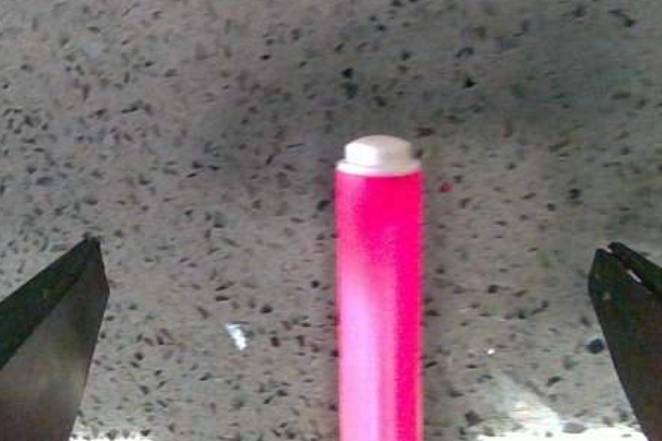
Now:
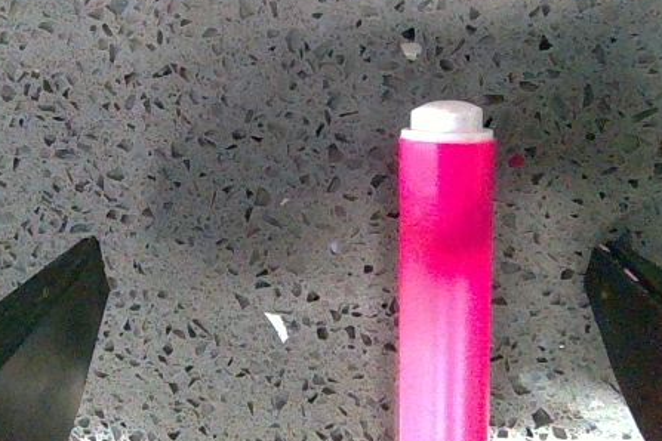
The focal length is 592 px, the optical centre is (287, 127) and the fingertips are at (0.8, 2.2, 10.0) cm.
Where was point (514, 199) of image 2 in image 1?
[444, 221]
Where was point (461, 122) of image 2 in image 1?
[387, 156]
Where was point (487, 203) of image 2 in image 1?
[414, 228]
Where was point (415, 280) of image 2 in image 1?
[351, 296]
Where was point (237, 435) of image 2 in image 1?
[202, 433]
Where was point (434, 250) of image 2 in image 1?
[366, 270]
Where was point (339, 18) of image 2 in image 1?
[285, 59]
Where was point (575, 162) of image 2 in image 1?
[499, 188]
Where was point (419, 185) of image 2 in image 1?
[352, 213]
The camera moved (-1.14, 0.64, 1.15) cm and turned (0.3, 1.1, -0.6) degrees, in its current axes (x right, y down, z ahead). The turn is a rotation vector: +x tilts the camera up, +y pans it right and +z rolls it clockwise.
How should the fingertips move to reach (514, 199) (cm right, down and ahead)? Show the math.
In image 1: (444, 221)
Lens distortion: small
Corrected for the turn = (444, 221) rotated by (-0.3, -1.1, 0.6) degrees = (431, 225)
Disparity in x = 431 - 514 = -83 px
Pixels from centre = 431 - 287 = 144 px
Depth = (focal length * move right - pixels from centre * move ahead) / disparity = (592 * (-1.14) - 144 * 1.15) / (-83) = (-674.88 - 165.6) / (-83) = -840.48 / (-83) = 10.1 cm
Right of the camera = (x - centre x) * depth / focal length = (514 - 287) * 10.1 / 592 = 3.9 cm
Down from the camera = (y - centre y) * depth / focal length = (199 - 127) * 10.1 / 592 = 1.2 cm
Offset = (right, down, depth) - fingertips = (3.9, 1.2, 10.1) - (0.8, 2.2, 10.0) = (3.1, -1.0, 0.1) cm
Between the fingers? maybe
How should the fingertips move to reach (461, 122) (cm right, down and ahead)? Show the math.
In image 1: (387, 156)
Lens distortion: small
Corrected for the turn = (387, 156) rotated by (-0.3, -1.1, 0.6) degrees = (375, 160)
Disparity in x = 375 - 461 = -86 px
Pixels from centre = 375 - 287 = 88 px
Depth = (focal length * move right - pixels from centre * move ahead) / disparity = (592 * (-1.14) - 88 * 1.15) / (-86) = (-674.88 - 101.2) / (-86) = -776.08 / (-86) = 9.0 cm
Right of the camera = (x - centre x) * depth / focal length = (461 - 287) * 9.0 / 592 = 2.6 cm
Down from the camera = (y - centre y) * depth / focal length = (122 - 127) * 9.0 / 592 = -0.1 cm
Offset = (right, down, depth) - fingertips = (2.6, -0.1, 9.0) - (0.8, 2.2, 10.0) = (1.8, -2.3, -1.0) cm
Between the fingers? no
